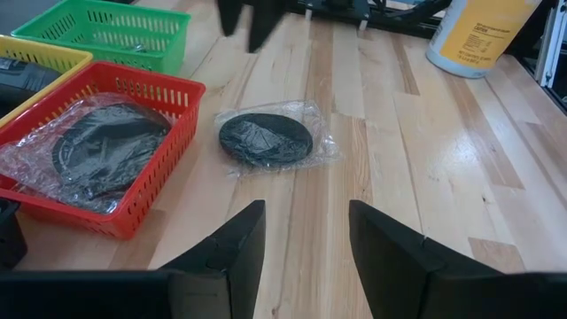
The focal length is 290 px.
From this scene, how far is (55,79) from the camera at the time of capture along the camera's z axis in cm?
26.7

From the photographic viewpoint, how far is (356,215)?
0.311ft

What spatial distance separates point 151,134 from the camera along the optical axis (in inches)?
10.12

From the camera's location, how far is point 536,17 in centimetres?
50.8

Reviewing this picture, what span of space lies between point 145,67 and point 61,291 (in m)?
0.32

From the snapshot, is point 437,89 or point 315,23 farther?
point 315,23

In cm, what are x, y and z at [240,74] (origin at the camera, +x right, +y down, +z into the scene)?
(-6.1, -11.9, 39.1)

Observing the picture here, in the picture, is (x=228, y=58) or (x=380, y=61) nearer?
(x=228, y=58)

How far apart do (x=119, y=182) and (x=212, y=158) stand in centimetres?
8.8

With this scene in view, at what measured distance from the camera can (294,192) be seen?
271mm

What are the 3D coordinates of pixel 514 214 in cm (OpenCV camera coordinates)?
(23.2, 5.3, 28.7)

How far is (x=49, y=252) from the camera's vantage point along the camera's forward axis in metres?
0.20

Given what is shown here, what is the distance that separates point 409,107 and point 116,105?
0.35 metres

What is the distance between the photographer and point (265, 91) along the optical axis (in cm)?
37.3

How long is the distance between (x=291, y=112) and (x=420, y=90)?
0.697 feet

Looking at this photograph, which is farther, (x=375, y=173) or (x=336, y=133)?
(x=336, y=133)

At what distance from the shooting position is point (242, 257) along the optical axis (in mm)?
66

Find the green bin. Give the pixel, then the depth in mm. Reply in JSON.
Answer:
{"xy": [105, 33], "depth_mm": 383}
